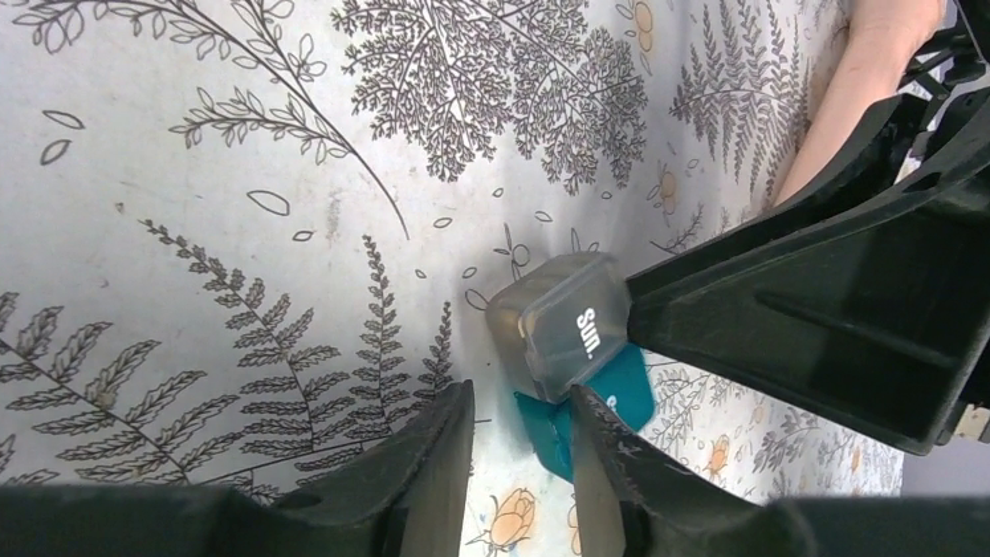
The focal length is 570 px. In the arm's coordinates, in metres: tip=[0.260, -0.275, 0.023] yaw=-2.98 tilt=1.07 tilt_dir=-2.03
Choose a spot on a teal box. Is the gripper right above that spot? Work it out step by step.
Teal box: pixel (619, 383)
Going straight down, the gripper lands at: (517, 396)
Error right in the image ≈ 0.031 m
Error up in the image ≈ 0.001 m
Image right, in the arm's axes = (cos(yaw), sin(yaw)) = (cos(-2.98), sin(-2.98)) = (-0.987, -0.161)
Image up, in the arm's axes = (-sin(yaw), cos(yaw)) = (0.161, -0.987)
Move = error right × image right + error up × image up = 0.031 × (-0.987, -0.161) + 0.001 × (0.161, -0.987) = (-0.030, -0.006) m
Target = tip + move = (0.260, -0.275) + (-0.030, -0.006) = (0.230, -0.281) m
Length of the move = √((-0.030)² + (-0.006)²) = 0.031 m
Lined up (within 0.02 m)? 0.031 ≥ 0.02, so no
